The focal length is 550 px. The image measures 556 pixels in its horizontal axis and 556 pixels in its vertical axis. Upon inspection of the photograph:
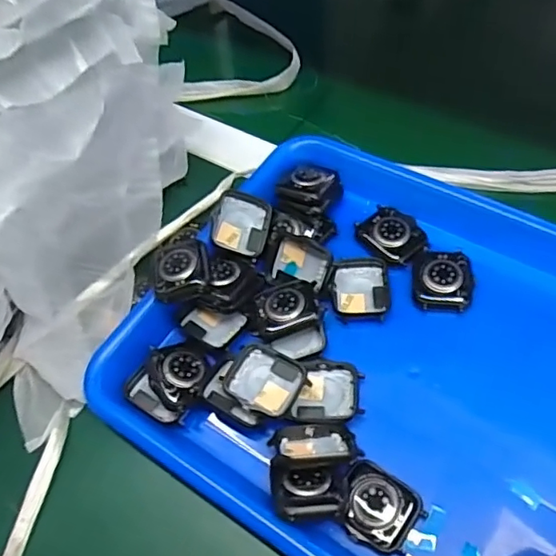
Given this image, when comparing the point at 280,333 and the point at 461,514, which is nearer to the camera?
the point at 461,514

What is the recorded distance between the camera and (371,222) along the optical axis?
380 millimetres

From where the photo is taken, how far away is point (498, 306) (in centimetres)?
34.2

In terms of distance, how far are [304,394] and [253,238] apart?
4.58 inches

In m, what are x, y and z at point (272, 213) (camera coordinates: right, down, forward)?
(-0.003, -0.044, 0.381)

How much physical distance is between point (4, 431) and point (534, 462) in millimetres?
329

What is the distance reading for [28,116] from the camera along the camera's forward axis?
0.906 feet

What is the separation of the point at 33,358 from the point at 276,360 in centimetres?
15.8

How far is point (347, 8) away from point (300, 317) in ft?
6.166

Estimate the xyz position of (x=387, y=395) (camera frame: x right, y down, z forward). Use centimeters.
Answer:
(6.5, 7.0, 31.7)

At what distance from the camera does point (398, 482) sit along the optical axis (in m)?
0.289

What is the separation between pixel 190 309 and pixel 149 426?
3.25 inches

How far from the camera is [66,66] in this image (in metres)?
0.285

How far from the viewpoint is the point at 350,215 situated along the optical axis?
1.297 ft

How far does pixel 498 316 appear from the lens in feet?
1.115

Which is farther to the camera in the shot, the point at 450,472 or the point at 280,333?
the point at 280,333

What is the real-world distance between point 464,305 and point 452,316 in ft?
0.035

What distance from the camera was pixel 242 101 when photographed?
19.17 inches

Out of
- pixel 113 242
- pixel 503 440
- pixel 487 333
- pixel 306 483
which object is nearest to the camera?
pixel 306 483

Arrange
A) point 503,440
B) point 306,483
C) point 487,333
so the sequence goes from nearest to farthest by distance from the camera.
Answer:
point 306,483 < point 503,440 < point 487,333

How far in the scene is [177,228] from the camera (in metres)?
0.396

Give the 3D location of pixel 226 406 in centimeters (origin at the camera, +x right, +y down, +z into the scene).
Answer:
(-3.0, 7.6, 31.8)

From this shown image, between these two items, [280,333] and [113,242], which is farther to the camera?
[113,242]
